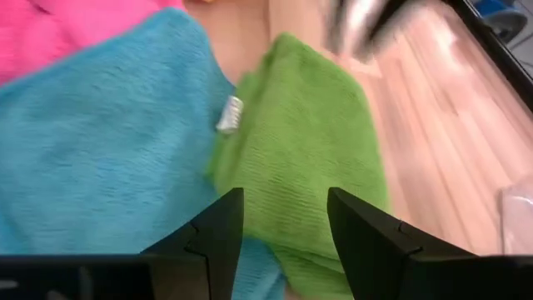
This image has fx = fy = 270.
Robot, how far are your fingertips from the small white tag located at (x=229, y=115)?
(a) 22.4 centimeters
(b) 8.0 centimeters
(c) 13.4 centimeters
b
